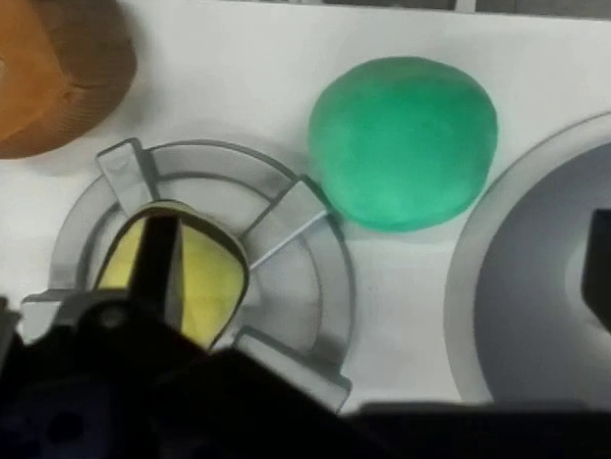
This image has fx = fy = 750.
Given a maximum jaw aperture of 30 millimeters, is the plushie too wide to be grasped between the jaws? Reply YES or NO.
YES.

To place the plushie at the horizontal centre of the image, should we move it left or right?
Left.

Someone wants to drag the plushie to the sink at x=534, y=254. Do they drag it right or left in the picture?
Right.

Using the plushie as the anchor, say whether the burner is right or left of it in the image.
Left.

If the camera stays put, does the brown toy at x=24, y=64 need to go right or left to end up horizontally centred?
Right.

Which way along the image's horizontal axis does the plushie need to go to meet the yellow toy at x=213, y=274? Reply with left or right.
Left.

What vertical direction in the picture is the plushie from the sink at x=534, y=254, up or down?
Up.

